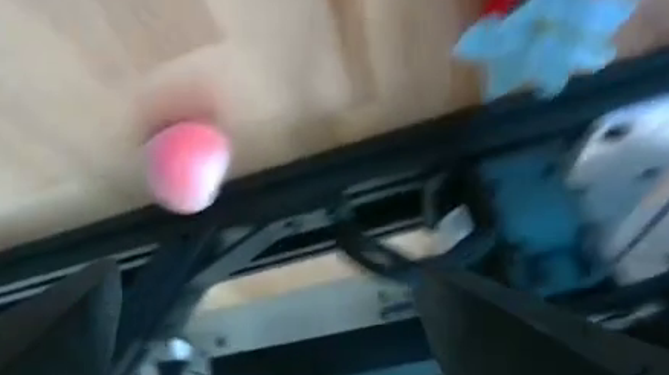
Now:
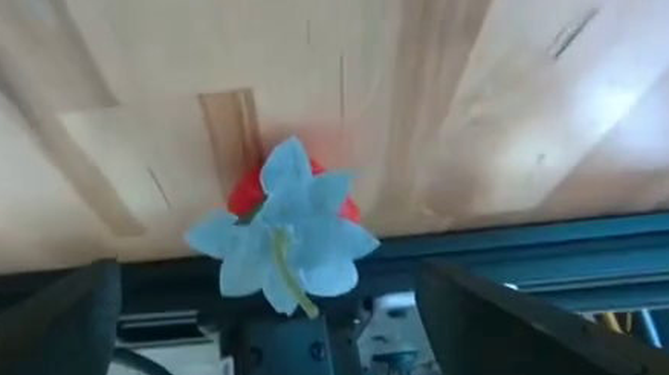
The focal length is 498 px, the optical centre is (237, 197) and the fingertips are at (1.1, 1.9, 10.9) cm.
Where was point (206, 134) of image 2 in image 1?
out of view
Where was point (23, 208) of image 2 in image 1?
[288, 83]
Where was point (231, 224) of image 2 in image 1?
[497, 21]
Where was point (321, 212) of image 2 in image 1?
out of view
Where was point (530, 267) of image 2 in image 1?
out of view
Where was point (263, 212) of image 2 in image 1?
[528, 6]
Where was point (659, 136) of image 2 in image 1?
out of view
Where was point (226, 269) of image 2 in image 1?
[495, 69]
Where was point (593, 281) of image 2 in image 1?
out of view
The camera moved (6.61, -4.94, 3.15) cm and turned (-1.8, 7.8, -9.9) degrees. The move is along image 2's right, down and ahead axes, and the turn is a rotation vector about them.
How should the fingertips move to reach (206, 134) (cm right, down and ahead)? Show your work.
Same point in image 1: out of view, so can't triangulate
Depth ≈ 12.0 cm
Right of the camera = (x - centre x) × depth / focal length = (206 - 237) × 12.0 / 498 = -0.7 cm
Down from the camera = (y - centre y) × depth / focal length = (134 - 197) × 12.0 / 498 = -1.5 cm
Offset = (right, down, depth) - fingertips = (-0.7, -1.5, 12.0) - (1.1, 1.9, 10.9) = (-1.8, -3.4, 1.1) cm
Between the fingers? no
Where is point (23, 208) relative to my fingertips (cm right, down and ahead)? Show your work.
Same point in image 1: (288, 83)
Lens distortion: small
Corrected for the turn = (288, 83) rotated by (1.8, -7.8, 9.9) degrees = (241, 72)
Shift in x = 241 - 23 = 218 px
Pixels from centre = 241 - 237 = 4 px
Depth = (focal length × move right - pixels from centre × move ahead) / shift = (498 × 6.61 - 4 × 3.15) / 218 = (3291.78 - 12.6) / 218 = 3279.18 / 218 = 15.0 cm
Right of the camera = (x - centre x) × depth / focal length = (23 - 237) × 15.0 / 498 = -6.4 cm
Down from the camera = (y - centre y) × depth / focal length = (208 - 197) × 15.0 / 498 = 0.3 cm
Offset = (right, down, depth) - fingertips = (-6.4, 0.3, 15.0) - (1.1, 1.9, 10.9) = (-7.5, -1.6, 4.1) cm
Between the fingers? no
